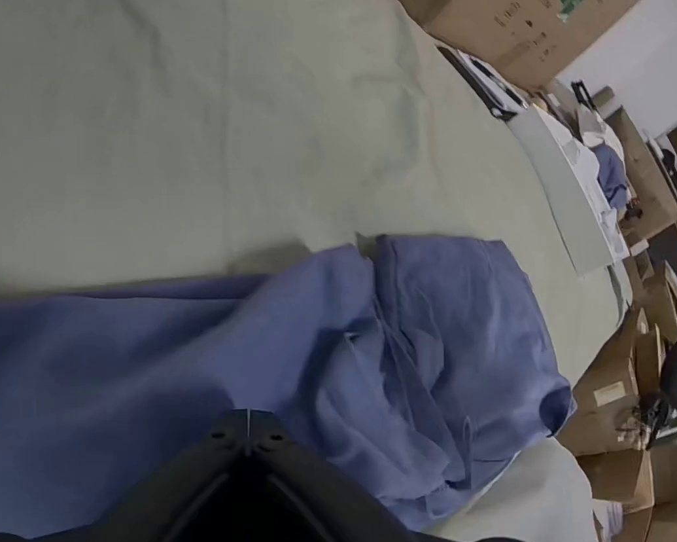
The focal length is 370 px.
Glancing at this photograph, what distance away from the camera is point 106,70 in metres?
0.179

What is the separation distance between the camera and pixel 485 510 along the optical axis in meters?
0.227

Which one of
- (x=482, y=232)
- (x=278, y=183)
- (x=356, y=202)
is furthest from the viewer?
(x=482, y=232)

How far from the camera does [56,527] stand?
3.52 inches

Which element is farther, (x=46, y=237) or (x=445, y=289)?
(x=445, y=289)

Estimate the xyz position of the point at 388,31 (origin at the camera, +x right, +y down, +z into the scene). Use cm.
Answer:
(8.6, -33.4, 45.8)

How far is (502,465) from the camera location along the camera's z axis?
0.738ft

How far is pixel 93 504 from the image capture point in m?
0.100

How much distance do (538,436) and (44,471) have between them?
303mm

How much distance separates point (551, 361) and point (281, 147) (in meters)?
0.270

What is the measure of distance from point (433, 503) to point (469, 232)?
0.761ft

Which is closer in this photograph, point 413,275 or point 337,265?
point 337,265

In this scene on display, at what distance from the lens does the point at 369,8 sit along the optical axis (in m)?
0.470

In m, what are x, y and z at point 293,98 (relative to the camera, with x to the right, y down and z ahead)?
(-0.031, -0.133, 0.266)

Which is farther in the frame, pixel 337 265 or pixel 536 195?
pixel 536 195

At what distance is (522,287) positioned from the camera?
0.299 m

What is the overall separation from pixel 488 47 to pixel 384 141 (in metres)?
0.584

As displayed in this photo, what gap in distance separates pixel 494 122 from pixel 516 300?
1.212 feet

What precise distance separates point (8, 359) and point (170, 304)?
2.82 inches

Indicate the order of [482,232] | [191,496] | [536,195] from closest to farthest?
1. [191,496]
2. [482,232]
3. [536,195]

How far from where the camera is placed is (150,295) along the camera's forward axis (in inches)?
5.91

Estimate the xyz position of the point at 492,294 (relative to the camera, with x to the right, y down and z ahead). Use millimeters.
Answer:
(115, 18, 265)

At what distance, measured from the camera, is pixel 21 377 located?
9.8 cm
